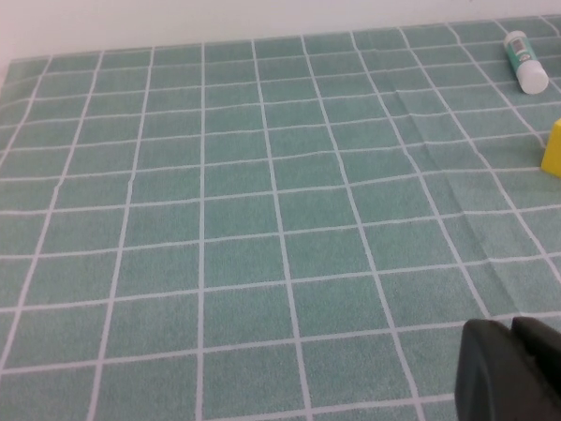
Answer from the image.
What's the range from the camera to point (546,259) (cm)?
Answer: It's 32.5 cm away.
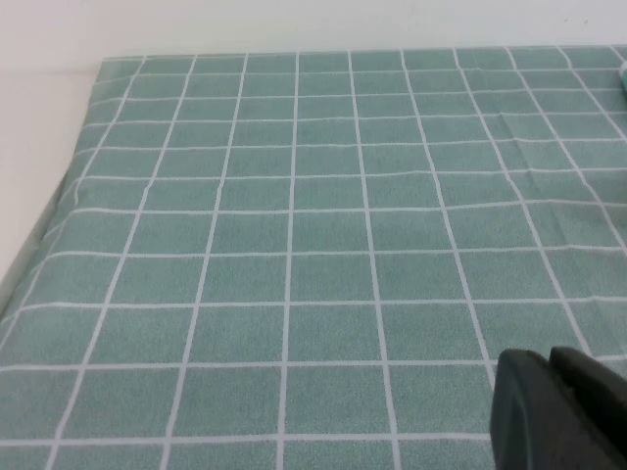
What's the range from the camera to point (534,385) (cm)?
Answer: It's 9.6 cm away.
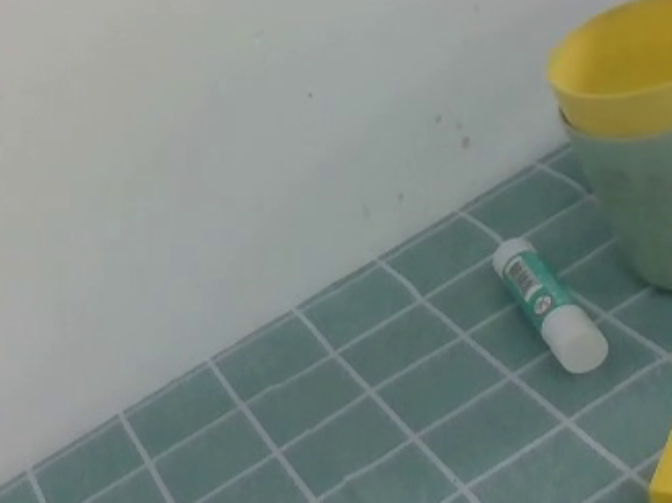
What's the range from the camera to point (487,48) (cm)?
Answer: It's 62.8 cm away.
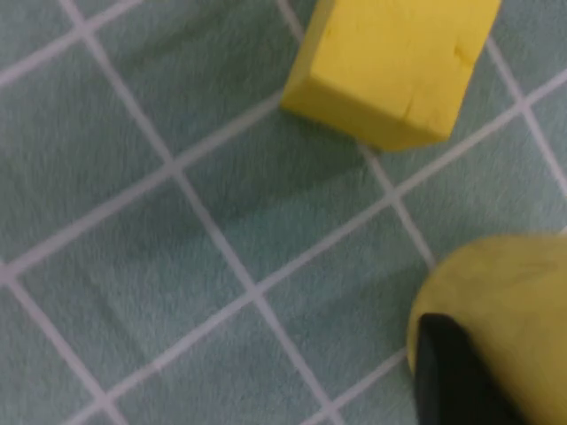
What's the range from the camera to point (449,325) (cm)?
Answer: It's 10.5 cm away.
